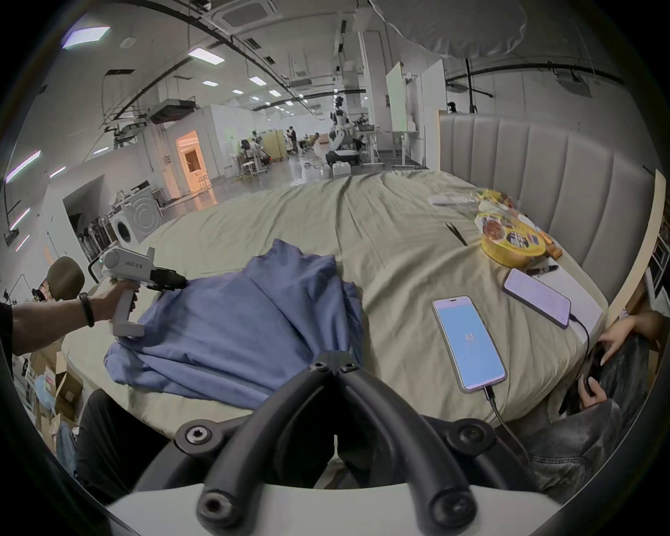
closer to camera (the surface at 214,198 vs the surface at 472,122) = surface at 472,122
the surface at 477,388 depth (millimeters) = 171
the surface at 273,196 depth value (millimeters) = 905
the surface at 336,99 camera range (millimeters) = 3093
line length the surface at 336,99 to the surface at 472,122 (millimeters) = 3800
